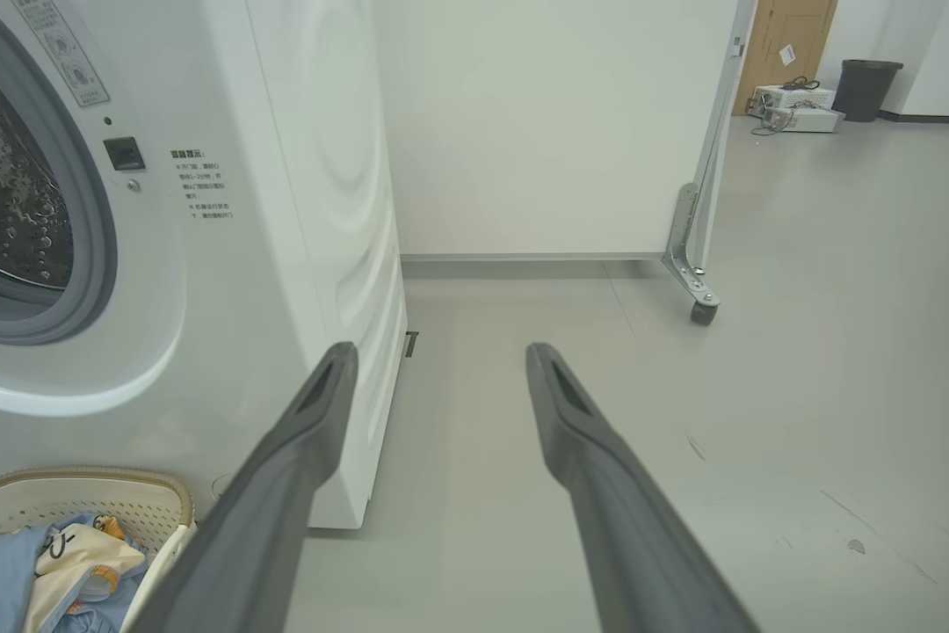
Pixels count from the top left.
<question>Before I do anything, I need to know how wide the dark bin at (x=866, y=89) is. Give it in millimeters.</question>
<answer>about 228 mm</answer>
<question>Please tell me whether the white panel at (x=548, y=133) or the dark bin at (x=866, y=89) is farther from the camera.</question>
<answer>the dark bin</answer>
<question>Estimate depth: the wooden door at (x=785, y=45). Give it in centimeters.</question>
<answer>about 215.3 cm</answer>
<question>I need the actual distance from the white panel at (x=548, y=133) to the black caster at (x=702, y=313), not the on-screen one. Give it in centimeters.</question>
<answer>about 45.8 cm</answer>
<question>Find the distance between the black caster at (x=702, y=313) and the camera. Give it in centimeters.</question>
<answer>about 83.6 cm</answer>
